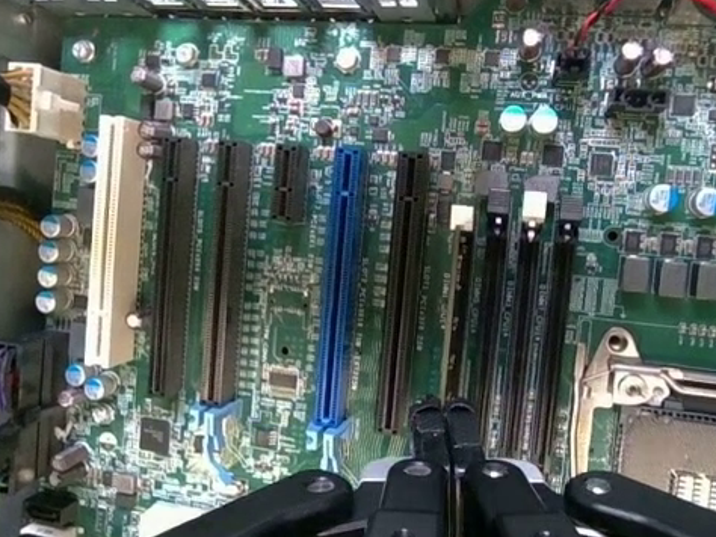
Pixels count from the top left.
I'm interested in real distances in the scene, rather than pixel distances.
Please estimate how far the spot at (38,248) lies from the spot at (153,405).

74 millimetres

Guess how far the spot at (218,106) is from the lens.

208 millimetres

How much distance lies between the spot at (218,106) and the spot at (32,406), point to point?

123 millimetres

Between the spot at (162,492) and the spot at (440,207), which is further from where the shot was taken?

The spot at (162,492)

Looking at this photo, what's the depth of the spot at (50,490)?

235 millimetres

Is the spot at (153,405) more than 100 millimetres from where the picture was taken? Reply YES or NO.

YES

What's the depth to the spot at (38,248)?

229 millimetres

